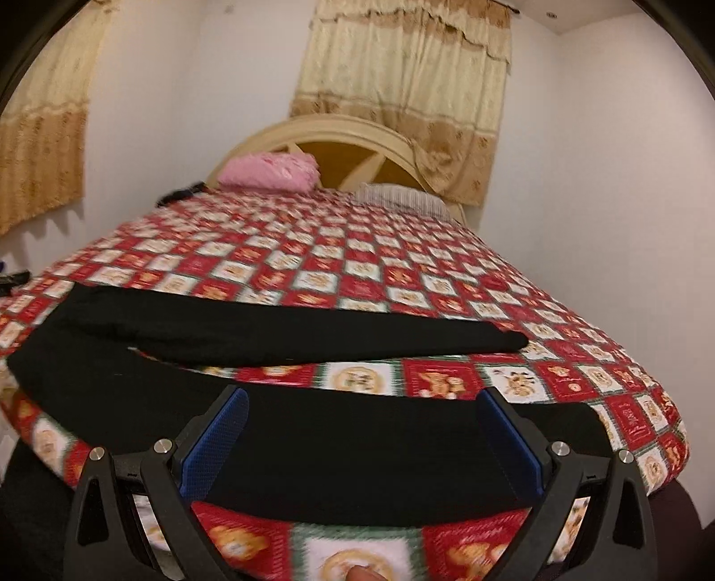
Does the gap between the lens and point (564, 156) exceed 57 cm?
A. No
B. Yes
B. Yes
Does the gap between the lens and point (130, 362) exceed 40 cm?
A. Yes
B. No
B. No
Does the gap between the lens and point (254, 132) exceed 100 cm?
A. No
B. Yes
B. Yes
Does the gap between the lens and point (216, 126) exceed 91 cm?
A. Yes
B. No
A. Yes
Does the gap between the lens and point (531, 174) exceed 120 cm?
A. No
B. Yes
B. Yes
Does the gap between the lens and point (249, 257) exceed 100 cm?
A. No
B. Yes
A. No
